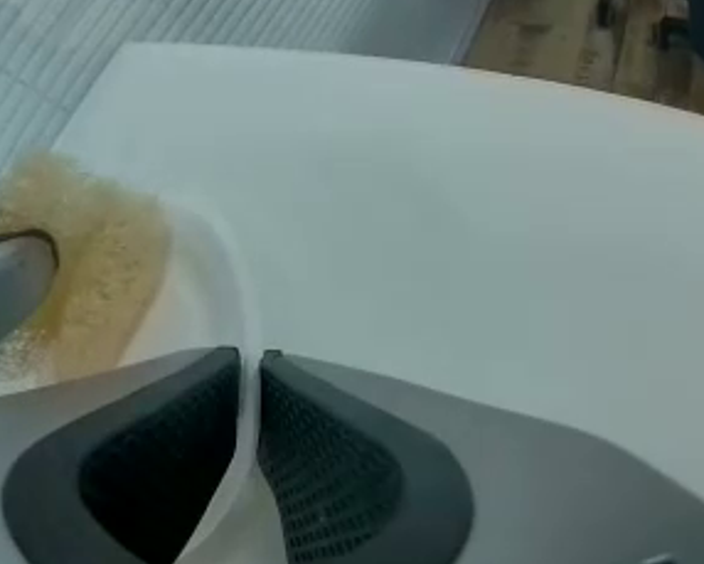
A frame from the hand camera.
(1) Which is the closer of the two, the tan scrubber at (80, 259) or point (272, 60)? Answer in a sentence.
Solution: Looking at the tan scrubber at (80, 259) and point (272, 60), what sits nearer the lens is the tan scrubber at (80, 259).
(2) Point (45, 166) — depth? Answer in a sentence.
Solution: The z-distance from the camera to point (45, 166) is 9.3 centimeters.
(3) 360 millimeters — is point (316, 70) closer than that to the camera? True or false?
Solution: true
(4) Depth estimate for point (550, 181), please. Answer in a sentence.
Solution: The range from the camera to point (550, 181) is 9.9 centimeters.
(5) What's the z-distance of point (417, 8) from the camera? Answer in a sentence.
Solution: From where the picture was taken, point (417, 8) is about 76.5 centimeters away.
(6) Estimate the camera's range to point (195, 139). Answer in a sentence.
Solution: The z-distance from the camera to point (195, 139) is 18.0 centimeters.
